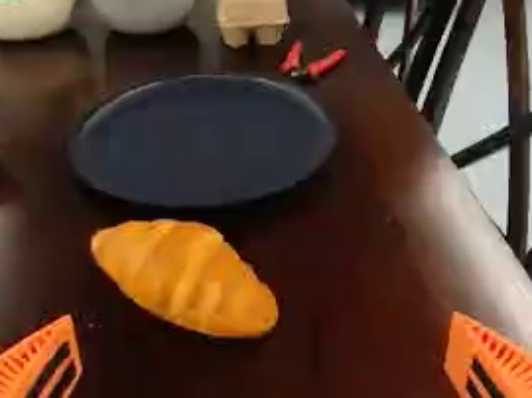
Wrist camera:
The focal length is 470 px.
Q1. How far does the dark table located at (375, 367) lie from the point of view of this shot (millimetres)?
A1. About 279mm from the camera.

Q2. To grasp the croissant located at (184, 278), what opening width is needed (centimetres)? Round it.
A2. Probably around 6cm.

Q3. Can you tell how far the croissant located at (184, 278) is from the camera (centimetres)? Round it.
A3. 28cm from the camera.

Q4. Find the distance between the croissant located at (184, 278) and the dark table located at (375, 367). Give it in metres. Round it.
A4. Around 0.13m.

